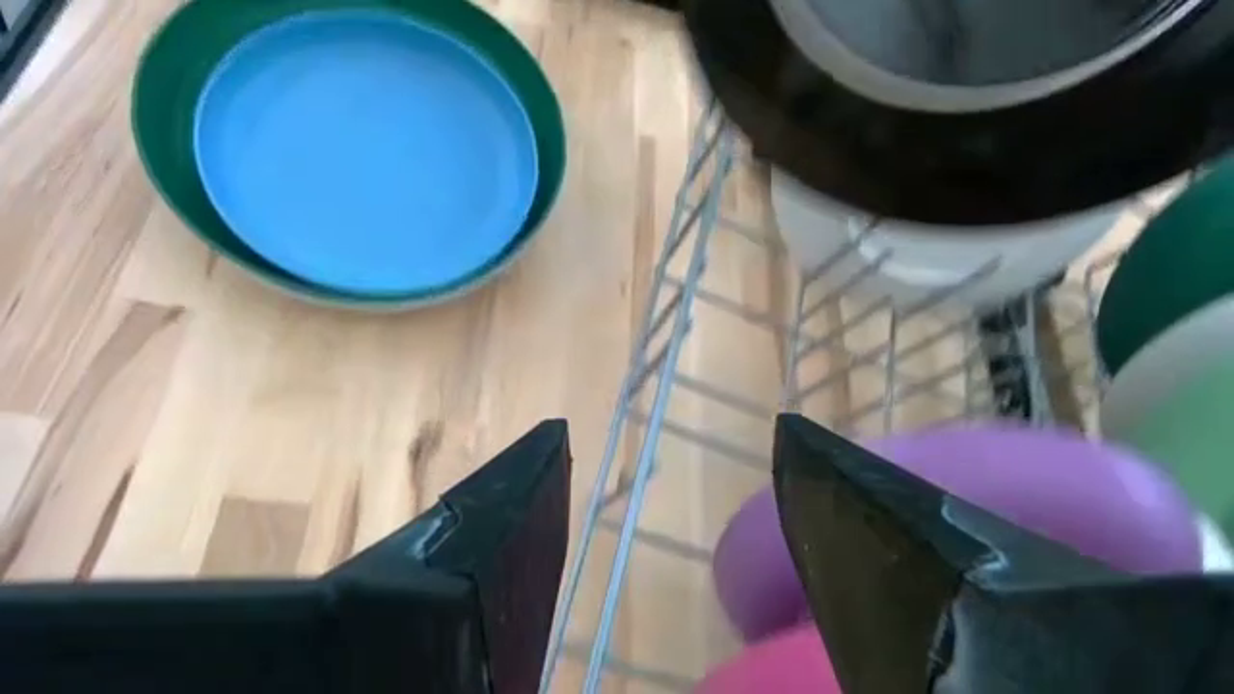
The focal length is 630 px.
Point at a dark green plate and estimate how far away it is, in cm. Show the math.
Pixel: (199, 54)
Edges: (141, 154), (563, 154)
Apparent size = 563 − 141 = 422 px
Actual size ≈ 24.6 cm
Distance from the camera = focal length × actual size ÷ apparent size = 630 × 24.6 ÷ 422 = 36.7 cm
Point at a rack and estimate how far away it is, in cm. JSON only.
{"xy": [1017, 369], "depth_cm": 50.5}
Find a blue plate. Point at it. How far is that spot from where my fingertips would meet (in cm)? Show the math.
Where the fingertips would meet: at (676, 454), depth ≈ 10.9 cm
Blue plate: at (367, 137), depth ≈ 41.2 cm
Forward = object depth − fingertip depth = 41.2 − 10.9 = 30.3 cm
Right of the fingertips ≈ -17.5 cm
Down from the fingertips ≈ -15.7 cm
Distance = √(forward² + right² + down²) = √(30.3² + (-17.5)² + (-15.7)²) = 38.4 cm
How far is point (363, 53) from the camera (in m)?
0.416
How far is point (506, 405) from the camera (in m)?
0.391
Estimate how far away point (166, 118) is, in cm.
36.4
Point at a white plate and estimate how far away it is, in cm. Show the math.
Pixel: (1198, 338)
Edges: (1149, 344), (1182, 382)
Apparent size = √((1182 − 1149)² + (382 − 344)²) = 50 px
Actual size ≈ 2.7 cm
Distance from the camera = focal length × actual size ÷ apparent size = 630 × 2.7 ÷ 50 = 34.0 cm
